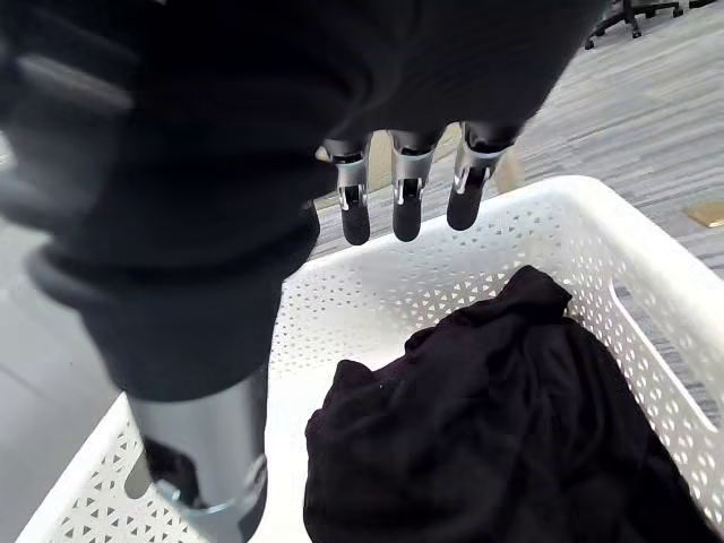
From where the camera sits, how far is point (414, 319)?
0.377m

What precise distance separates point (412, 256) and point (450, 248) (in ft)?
0.117

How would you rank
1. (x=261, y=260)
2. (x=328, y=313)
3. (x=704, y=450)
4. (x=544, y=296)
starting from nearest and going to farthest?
(x=261, y=260), (x=704, y=450), (x=544, y=296), (x=328, y=313)

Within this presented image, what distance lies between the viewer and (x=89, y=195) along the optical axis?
0.162ft

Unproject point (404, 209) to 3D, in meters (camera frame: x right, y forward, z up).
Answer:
(0.031, 0.183, 0.040)

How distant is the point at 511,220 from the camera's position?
31.2 cm

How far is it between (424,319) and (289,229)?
1.079ft

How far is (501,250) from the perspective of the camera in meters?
0.324

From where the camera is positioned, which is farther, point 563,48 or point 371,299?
point 371,299

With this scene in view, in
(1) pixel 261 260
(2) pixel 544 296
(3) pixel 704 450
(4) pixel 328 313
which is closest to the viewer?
(1) pixel 261 260

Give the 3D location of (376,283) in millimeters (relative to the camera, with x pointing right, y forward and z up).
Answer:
(32, 363, 5)

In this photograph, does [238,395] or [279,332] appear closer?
[238,395]

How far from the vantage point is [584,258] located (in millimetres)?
278

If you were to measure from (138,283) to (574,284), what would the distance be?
33.1 cm

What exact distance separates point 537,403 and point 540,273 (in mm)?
119

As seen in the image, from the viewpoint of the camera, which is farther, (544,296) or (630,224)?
(544,296)

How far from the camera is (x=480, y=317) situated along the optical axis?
295 millimetres

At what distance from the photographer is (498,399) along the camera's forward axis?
248 millimetres

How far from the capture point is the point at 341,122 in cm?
6.2

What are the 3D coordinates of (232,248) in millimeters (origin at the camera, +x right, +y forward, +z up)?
(-18, 57, 6)

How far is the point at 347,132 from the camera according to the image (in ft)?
0.293

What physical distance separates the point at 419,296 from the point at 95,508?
322mm
